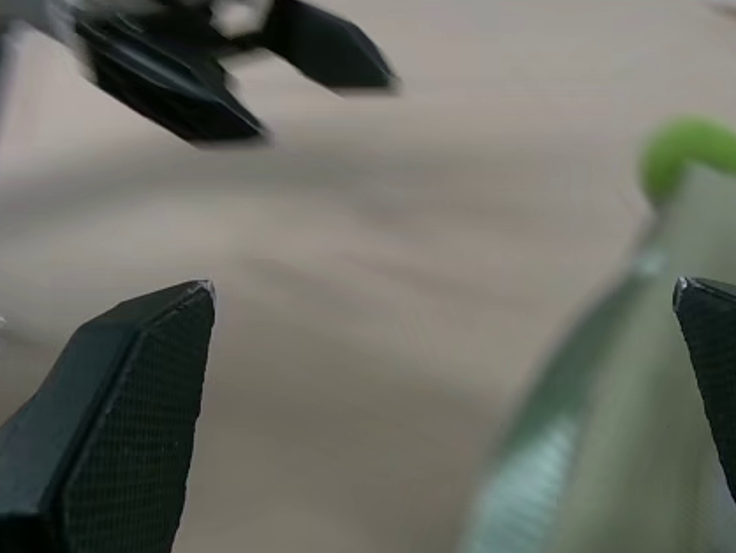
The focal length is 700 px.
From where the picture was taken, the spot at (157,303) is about 3in away.
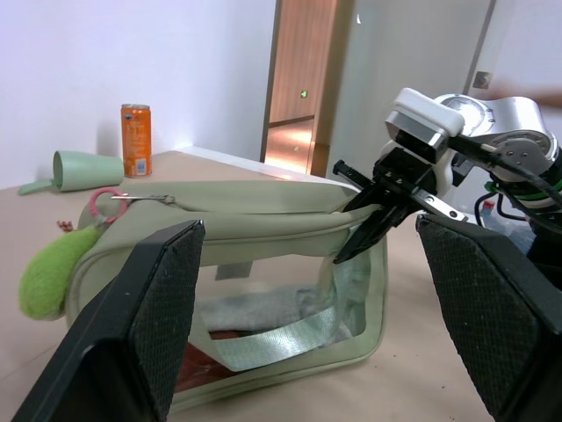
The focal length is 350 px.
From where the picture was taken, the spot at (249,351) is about 10in away.
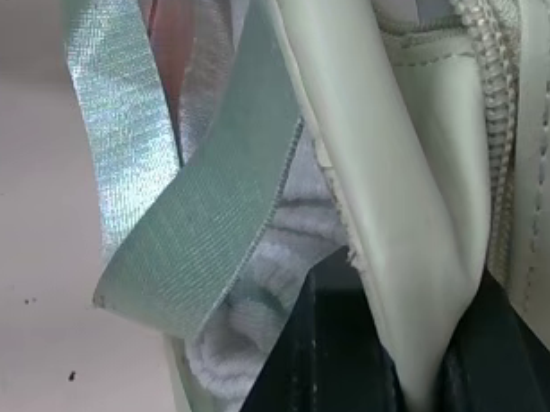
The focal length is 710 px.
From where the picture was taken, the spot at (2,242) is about 9in away.
